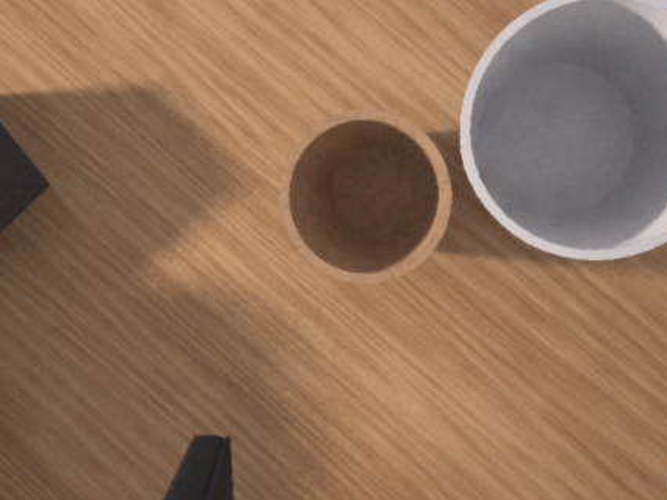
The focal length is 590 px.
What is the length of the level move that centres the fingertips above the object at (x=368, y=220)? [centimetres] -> 5
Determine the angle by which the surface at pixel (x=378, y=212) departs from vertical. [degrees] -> 90
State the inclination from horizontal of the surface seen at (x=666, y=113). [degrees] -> 86
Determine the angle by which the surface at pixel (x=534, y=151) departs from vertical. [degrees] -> 90
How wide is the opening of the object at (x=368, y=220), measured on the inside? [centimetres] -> 5
